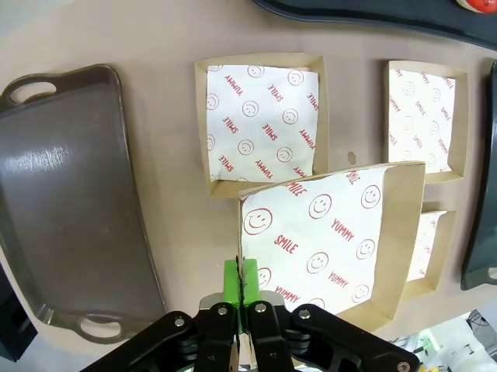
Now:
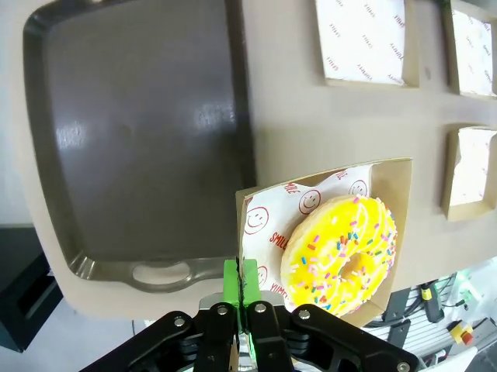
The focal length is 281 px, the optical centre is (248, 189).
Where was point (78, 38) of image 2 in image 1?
[12, 137]
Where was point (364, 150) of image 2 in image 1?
hidden
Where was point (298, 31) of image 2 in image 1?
[189, 131]
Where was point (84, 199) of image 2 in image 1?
[38, 266]
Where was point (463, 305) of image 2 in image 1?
[424, 351]
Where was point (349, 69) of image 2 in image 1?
[246, 167]
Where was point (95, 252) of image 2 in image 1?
[53, 303]
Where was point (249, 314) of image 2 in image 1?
on the gripper
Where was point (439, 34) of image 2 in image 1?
[374, 106]
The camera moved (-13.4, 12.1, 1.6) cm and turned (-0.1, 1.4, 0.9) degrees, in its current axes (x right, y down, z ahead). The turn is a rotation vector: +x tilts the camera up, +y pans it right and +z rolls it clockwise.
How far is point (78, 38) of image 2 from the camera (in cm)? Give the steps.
In image 1: (12, 137)
Lens distortion: too large to triangulate
Depth ≈ 27.3 cm
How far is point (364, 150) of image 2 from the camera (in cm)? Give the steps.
In image 1: hidden, so can't triangulate
Depth ≈ 34.0 cm
